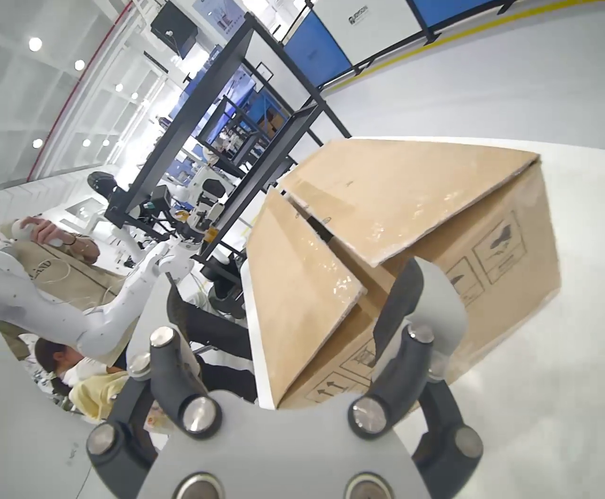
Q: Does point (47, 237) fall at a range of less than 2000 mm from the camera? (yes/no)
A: Yes
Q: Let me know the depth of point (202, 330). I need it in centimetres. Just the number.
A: 106.9
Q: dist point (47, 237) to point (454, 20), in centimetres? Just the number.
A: 329.1
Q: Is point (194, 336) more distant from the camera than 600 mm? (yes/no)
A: Yes
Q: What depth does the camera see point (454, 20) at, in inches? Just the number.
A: 72.9
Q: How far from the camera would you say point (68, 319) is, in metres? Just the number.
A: 0.531
